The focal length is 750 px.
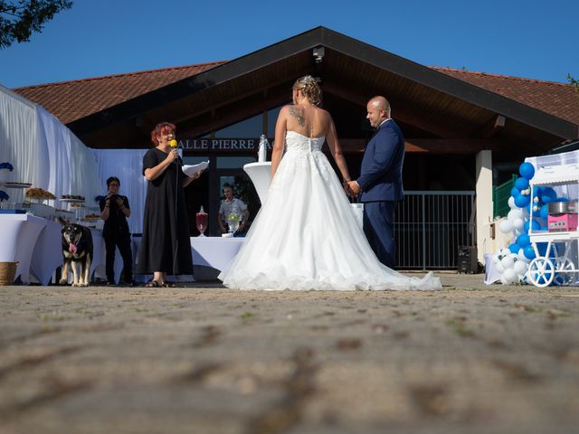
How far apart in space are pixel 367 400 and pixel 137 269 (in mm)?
6719

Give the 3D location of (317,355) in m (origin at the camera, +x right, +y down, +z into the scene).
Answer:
(0.08, 0.38, 2.08)

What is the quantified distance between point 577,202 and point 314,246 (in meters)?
4.57

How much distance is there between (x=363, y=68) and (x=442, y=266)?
19.3 feet

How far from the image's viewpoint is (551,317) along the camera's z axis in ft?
10.9

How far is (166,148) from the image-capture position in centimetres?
816

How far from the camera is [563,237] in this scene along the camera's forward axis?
957 cm

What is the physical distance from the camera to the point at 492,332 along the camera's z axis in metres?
2.68

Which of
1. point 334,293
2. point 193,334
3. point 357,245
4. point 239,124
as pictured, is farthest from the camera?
point 239,124

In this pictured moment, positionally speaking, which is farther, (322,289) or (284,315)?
(322,289)

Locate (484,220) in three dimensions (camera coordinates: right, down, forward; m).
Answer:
(4.73, 0.08, 18.19)

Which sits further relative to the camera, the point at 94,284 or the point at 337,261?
the point at 94,284

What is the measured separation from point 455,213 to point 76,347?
17691 millimetres

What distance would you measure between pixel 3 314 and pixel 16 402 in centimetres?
242

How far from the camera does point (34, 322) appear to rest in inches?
127

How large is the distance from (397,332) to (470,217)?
17.0 m

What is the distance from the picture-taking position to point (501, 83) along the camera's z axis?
2250cm

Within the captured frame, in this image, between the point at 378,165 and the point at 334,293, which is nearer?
the point at 334,293

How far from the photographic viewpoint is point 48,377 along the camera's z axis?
1.81 meters

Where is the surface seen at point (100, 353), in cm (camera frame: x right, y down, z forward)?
(-54, 40, 216)

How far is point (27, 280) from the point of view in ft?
31.1

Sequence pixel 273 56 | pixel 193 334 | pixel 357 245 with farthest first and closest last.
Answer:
pixel 273 56 > pixel 357 245 > pixel 193 334

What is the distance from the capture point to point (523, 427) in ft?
4.17
